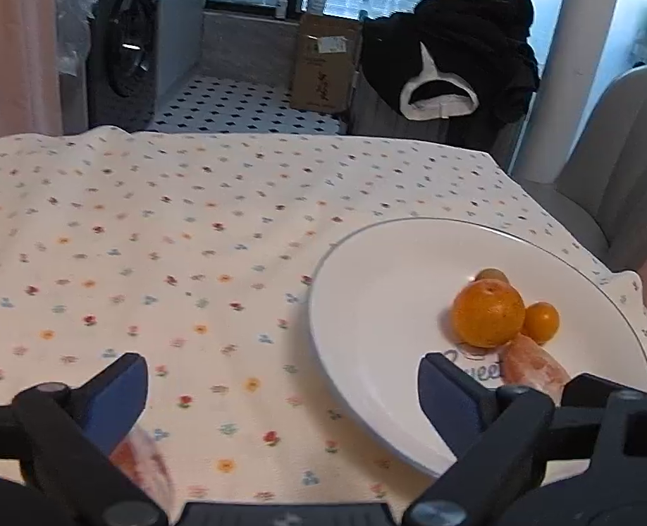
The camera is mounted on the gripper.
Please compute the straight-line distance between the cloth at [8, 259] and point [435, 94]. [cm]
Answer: 103.8 cm
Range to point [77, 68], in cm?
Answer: 132.7 cm
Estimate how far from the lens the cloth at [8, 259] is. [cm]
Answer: 28.9 cm
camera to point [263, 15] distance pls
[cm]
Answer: 254.2 cm
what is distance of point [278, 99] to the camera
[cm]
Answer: 254.1 cm
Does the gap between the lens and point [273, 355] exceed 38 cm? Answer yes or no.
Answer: no
